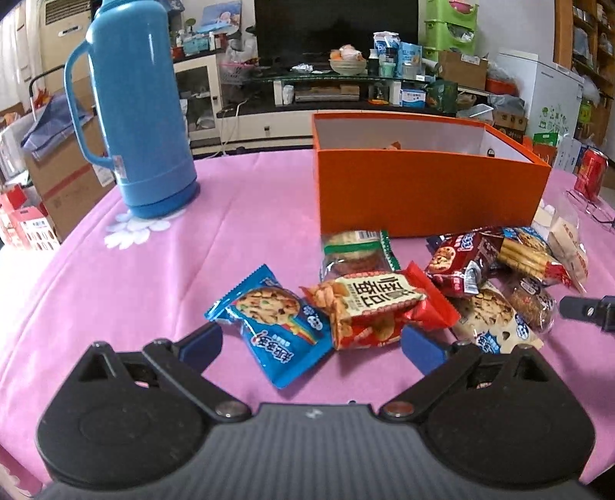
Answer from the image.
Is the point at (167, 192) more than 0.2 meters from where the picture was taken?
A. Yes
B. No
A.
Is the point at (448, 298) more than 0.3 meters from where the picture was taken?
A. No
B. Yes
A.
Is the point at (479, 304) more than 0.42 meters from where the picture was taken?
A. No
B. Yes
A.
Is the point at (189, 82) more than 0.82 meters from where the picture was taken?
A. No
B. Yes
B.
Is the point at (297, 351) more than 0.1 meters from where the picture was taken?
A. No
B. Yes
B.
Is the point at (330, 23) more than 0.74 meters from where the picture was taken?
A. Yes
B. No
A.
